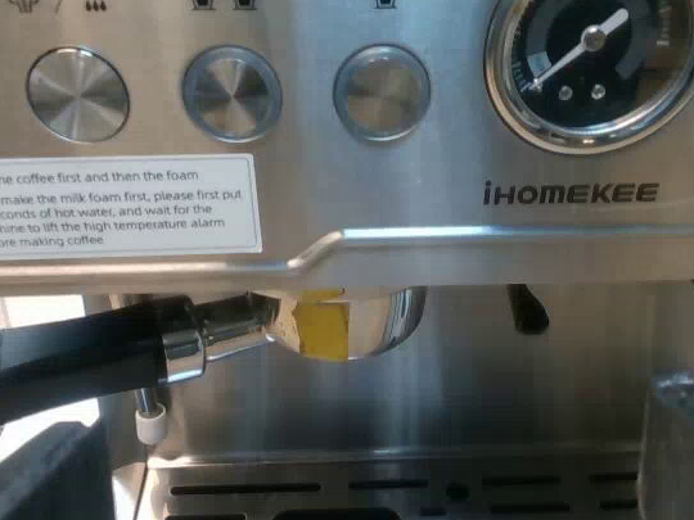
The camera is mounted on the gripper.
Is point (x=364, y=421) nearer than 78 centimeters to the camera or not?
Yes
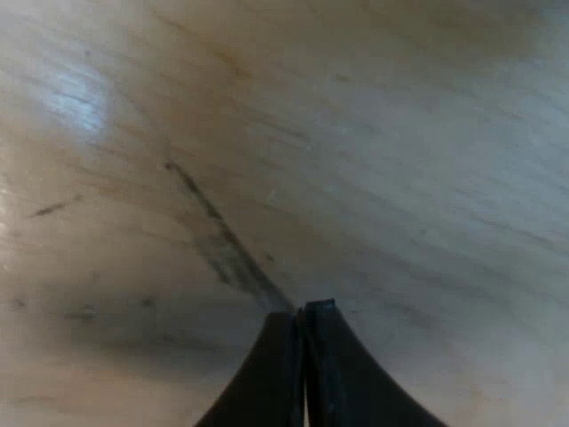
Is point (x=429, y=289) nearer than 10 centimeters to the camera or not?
No
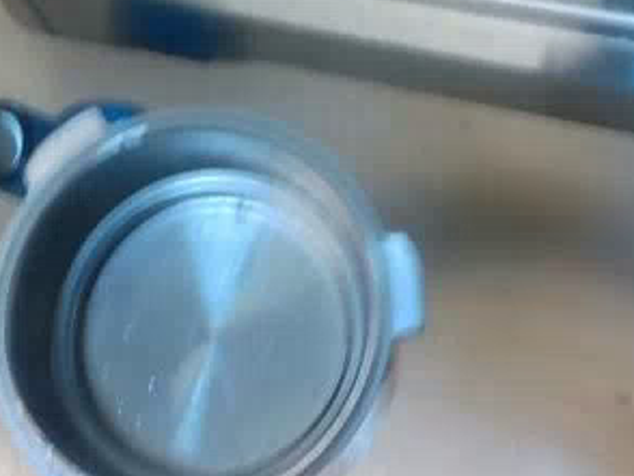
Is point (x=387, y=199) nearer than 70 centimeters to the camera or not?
Yes
